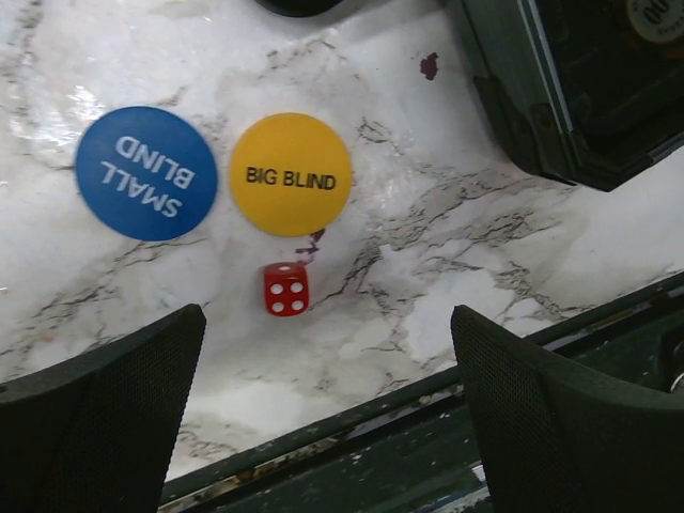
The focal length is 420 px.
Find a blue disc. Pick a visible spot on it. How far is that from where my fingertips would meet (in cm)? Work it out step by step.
Where the fingertips would meet: at (326, 314), depth ≈ 14.9 cm
Blue disc: at (145, 166), depth ≈ 15.1 cm
Ahead = object depth - fingertip depth = 15.1 - 14.9 = 0.2 cm
Right of the fingertips ≈ -6.6 cm
Down from the fingertips ≈ -5.3 cm
Straight-line distance = sqrt(ahead^2 + right^2 + down^2) = sqrt(0.2^2 + (-6.6)^2 + (-5.3)^2) = 8.5 cm
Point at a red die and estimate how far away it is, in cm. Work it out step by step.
Pixel: (285, 282)
Edges: (286, 262), (286, 315)
Apparent span = 315 - 262 = 53 px
Actual span ≈ 2.2 cm
Depth = focal length * actual span / apparent span = 420 * 2.2 / 53 = 17.4 cm
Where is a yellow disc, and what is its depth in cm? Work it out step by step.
Pixel: (291, 165)
Edges: (290, 113), (290, 236)
Apparent span = 236 - 113 = 123 px
Actual span ≈ 4.7 cm
Depth = focal length * actual span / apparent span = 420 * 4.7 / 123 = 16.0 cm
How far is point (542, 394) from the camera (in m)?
0.08
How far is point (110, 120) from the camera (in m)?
0.14
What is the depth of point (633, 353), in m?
0.24
